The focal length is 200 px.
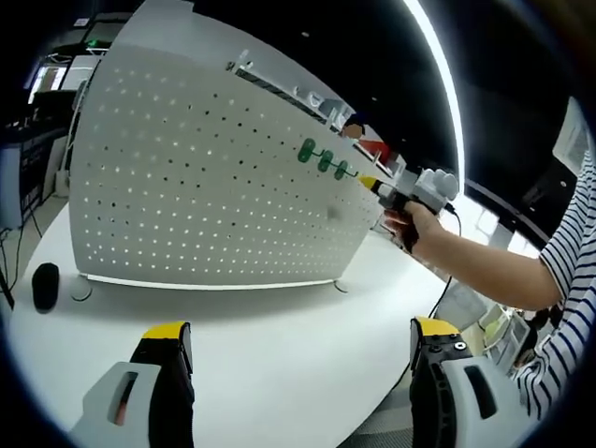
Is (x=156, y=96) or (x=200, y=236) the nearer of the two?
(x=156, y=96)

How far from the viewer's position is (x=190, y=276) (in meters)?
0.323

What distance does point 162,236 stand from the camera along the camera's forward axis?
0.260m

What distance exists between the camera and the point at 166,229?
0.259 meters

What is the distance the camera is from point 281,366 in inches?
10.57

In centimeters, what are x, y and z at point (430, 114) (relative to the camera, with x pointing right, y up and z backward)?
(222.4, 185.7, -240.4)

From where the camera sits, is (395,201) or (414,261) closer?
(395,201)

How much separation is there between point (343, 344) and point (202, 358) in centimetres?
29.8

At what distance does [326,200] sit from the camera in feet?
1.384

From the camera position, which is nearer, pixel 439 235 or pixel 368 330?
pixel 439 235

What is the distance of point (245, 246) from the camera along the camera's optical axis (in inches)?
14.33

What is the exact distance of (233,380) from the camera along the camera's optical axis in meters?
0.210

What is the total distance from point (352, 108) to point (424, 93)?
5.267 feet

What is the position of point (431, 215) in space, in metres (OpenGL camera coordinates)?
(0.221, 0.016, -0.274)

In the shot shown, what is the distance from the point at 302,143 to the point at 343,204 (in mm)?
196

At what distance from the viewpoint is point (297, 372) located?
26.7 cm

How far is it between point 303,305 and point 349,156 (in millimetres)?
360

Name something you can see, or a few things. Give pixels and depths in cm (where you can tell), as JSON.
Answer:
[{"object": "green hooks", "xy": [325, 160], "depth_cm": 36.6}, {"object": "curved white pegboard", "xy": [204, 177], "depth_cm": 26.0}, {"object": "striped sleeve", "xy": [565, 245]}]
